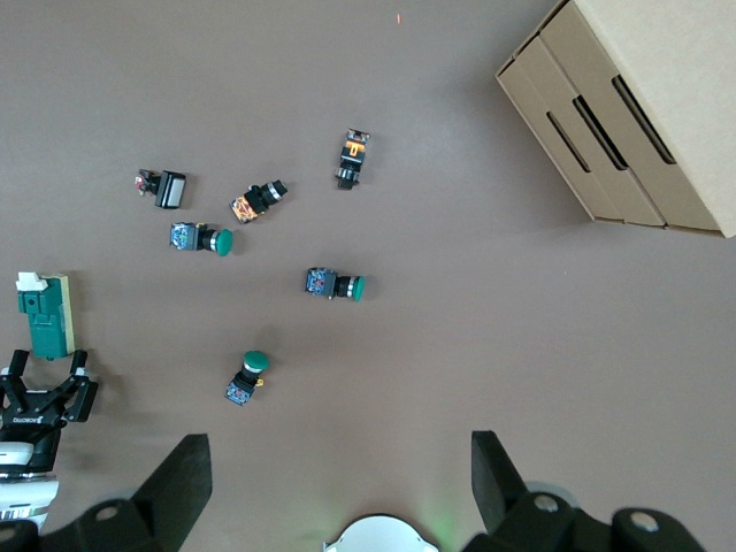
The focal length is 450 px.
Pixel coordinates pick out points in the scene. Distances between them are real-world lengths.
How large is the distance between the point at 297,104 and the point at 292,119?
0.068 ft

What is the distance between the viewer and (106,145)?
0.623m

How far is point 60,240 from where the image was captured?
0.651 m

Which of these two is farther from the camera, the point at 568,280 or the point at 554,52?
the point at 568,280

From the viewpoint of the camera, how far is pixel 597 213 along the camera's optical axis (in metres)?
0.590

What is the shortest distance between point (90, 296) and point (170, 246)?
151 millimetres

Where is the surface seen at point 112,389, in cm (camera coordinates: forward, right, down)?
(69.3, -40.6, 17.5)

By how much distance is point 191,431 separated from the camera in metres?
0.702

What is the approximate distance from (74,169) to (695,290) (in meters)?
0.906

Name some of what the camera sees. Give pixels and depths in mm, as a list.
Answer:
- switch (46,316): 635 mm

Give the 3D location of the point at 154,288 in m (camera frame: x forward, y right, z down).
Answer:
(0.659, -0.322, 0.015)

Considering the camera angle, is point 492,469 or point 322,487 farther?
point 322,487

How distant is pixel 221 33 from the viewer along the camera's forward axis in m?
0.590

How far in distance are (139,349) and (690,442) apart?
0.856 metres

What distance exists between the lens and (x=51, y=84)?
61.0cm

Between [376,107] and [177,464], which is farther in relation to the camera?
[376,107]

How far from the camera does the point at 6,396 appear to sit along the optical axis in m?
0.659

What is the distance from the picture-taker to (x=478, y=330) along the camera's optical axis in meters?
0.654
